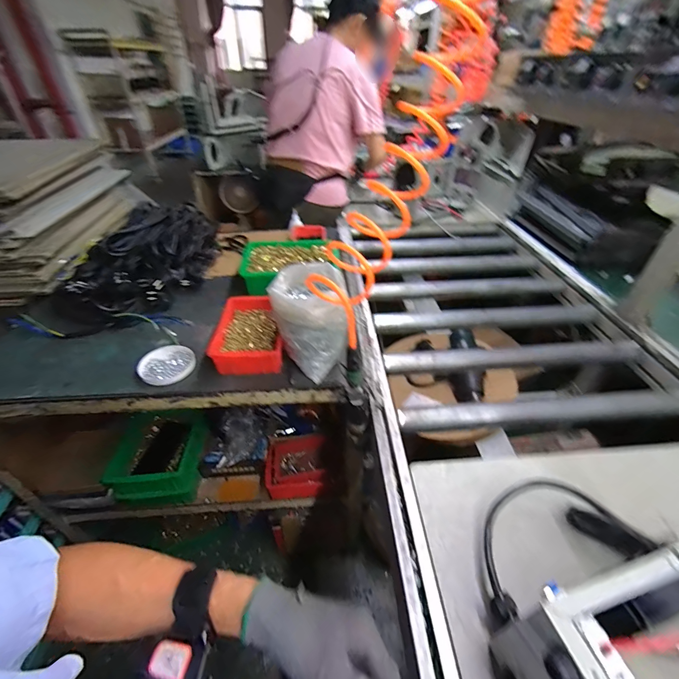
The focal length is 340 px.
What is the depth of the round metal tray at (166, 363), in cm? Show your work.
Edge pixels: (138, 376), (195, 355)
Real span ≈ 12.2 cm
Span in the image = √((195 - 138)² + (376 - 355)²) = 61 px
Depth = focal length × real span / span in the image = 340 × 12.2 / 61 = 68.0 cm
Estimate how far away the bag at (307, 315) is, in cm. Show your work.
Edge pixels: (306, 263), (315, 384)
Real span ≈ 23.8 cm
Span in the image = √((315 - 306)² + (384 - 263)²) = 121 px
Depth = focal length × real span / span in the image = 340 × 23.8 / 121 = 66.9 cm
